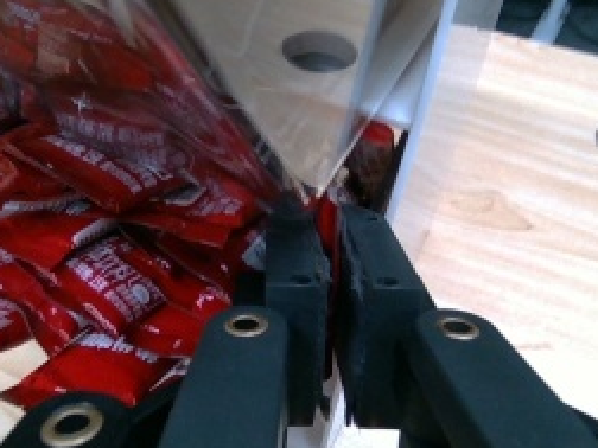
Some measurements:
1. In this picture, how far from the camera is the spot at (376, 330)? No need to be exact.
It's about 78 mm away.
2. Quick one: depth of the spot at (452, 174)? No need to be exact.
It's about 275 mm away.
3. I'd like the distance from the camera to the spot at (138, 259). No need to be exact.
117 mm or so.
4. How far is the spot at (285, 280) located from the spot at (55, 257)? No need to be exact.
55 mm
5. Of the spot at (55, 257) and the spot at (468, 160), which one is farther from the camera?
The spot at (468, 160) is farther.
